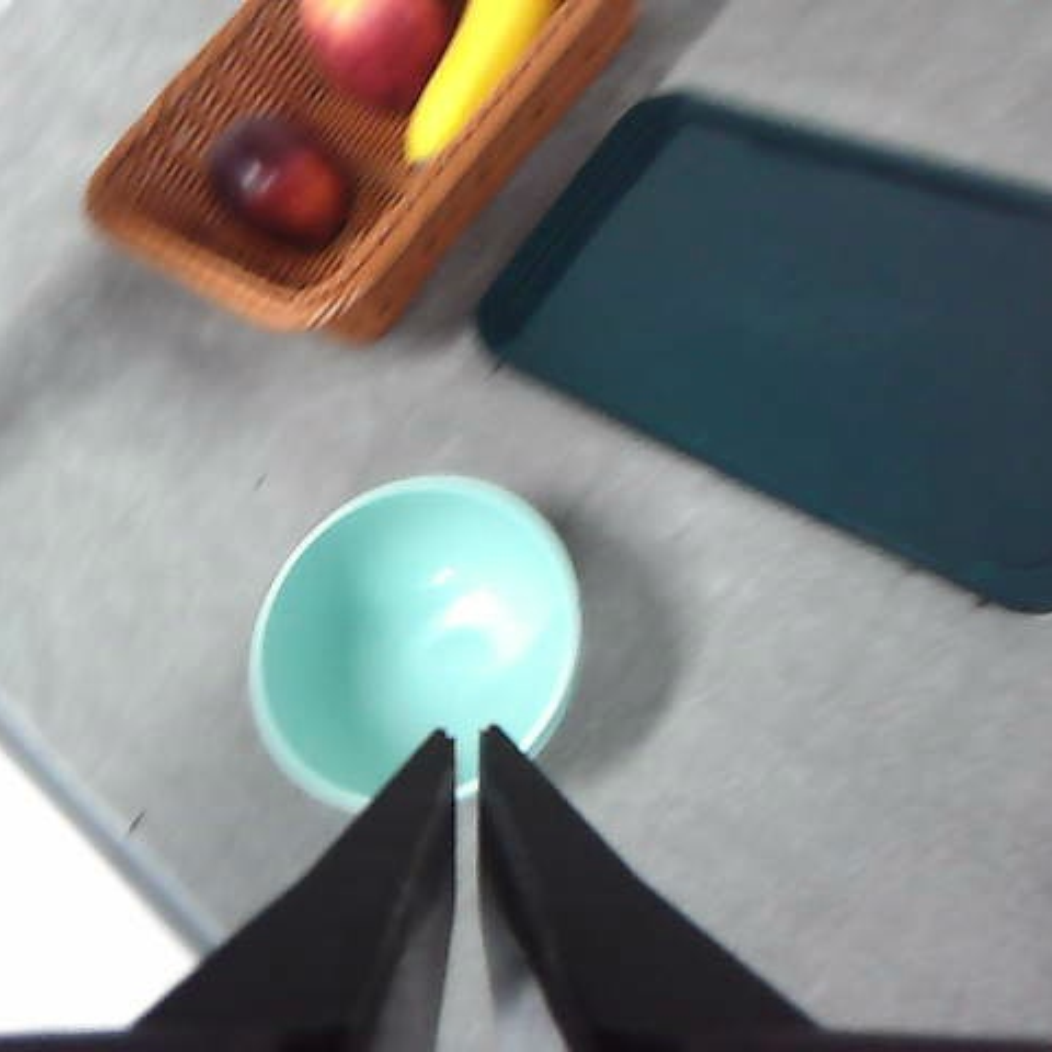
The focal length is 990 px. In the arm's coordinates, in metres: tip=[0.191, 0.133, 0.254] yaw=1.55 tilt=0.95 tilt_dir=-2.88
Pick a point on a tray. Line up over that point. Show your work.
Tray: pixel (842, 329)
Going straight down, the gripper lands at: (726, 971)
Gap right in the picture ≈ 0.075 m
Gap up in the picture ≈ 0.228 m
Picture right, in the arm's axes = (cos(yaw), sin(yaw)) = (cos(1.55), sin(1.55)) = (0.021, 1.000)
Picture up, in the arm's axes = (-sin(yaw), cos(yaw)) = (-1.000, 0.021)
Move = gap right × picture right + gap up × picture up = 0.075 × (0.021, 1.000) + 0.228 × (-1.000, 0.021) = (-0.226, 0.080) m
Goal = tip + move = (0.191, 0.133) + (-0.226, 0.080) = (-0.035, 0.213) m
Distance to move = √((-0.226)² + 0.080²) = 0.240 m
Lined up to begin with (within 0.02 m)? 0.240 ≥ 0.02, so no
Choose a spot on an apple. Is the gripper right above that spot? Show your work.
Apple: pixel (380, 47)
Going straight down, the gripper lands at: (726, 971)
Gap right in the picture ≈ -0.106 m
Gap up in the picture ≈ 0.409 m
Picture right, in the arm's axes = (cos(yaw), sin(yaw)) = (cos(1.55), sin(1.55)) = (0.021, 1.000)
Picture up, in the arm's axes = (-sin(yaw), cos(yaw)) = (-1.000, 0.021)
Move = gap right × picture right + gap up × picture up = -0.106 × (0.021, 1.000) + 0.409 × (-1.000, 0.021) = (-0.411, -0.097) m
Goal = tip + move = (0.191, 0.133) + (-0.411, -0.097) = (-0.220, 0.036) m
Distance to move = √((-0.411)² + (-0.097)²) = 0.422 m
Lined up (within 0.02 m)? 0.422 ≥ 0.02, so no
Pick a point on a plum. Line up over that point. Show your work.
Plum: pixel (283, 180)
Going straight down, the gripper lands at: (726, 971)
Gap right in the picture ≈ -0.157 m
Gap up in the picture ≈ 0.345 m
Picture right, in the arm's axes = (cos(yaw), sin(yaw)) = (cos(1.55), sin(1.55)) = (0.021, 1.000)
Picture up, in the arm's axes = (-sin(yaw), cos(yaw)) = (-1.000, 0.021)
Move = gap right × picture right + gap up × picture up = -0.157 × (0.021, 1.000) + 0.345 × (-1.000, 0.021) = (-0.348, -0.150) m
Goal = tip + move = (0.191, 0.133) + (-0.348, -0.150) = (-0.157, -0.017) m
Distance to move = √((-0.348)² + (-0.150)²) = 0.379 m
Lined up to begin with (within 0.02 m)? 0.379 ≥ 0.02, so no
